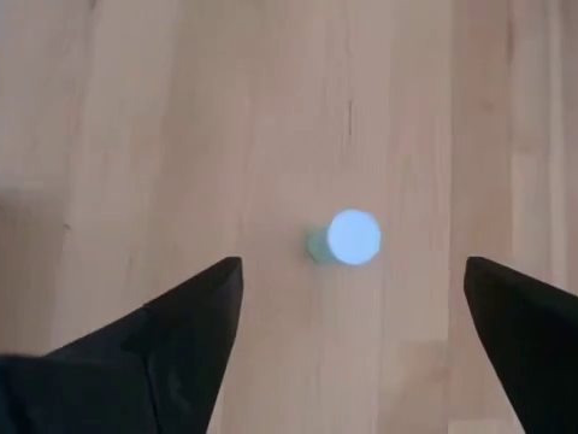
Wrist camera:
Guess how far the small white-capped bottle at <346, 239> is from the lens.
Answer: 18.4 cm
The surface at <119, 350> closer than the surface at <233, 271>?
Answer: Yes
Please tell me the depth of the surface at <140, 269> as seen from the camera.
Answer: 22.7 cm
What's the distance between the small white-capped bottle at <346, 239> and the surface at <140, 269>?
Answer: 12.1 cm
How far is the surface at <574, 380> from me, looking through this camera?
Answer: 6.4 cm
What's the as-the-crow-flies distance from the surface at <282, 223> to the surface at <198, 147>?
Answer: 6.9 cm
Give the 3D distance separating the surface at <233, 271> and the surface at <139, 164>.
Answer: 15.5 cm
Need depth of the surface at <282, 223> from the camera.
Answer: 24.4 cm
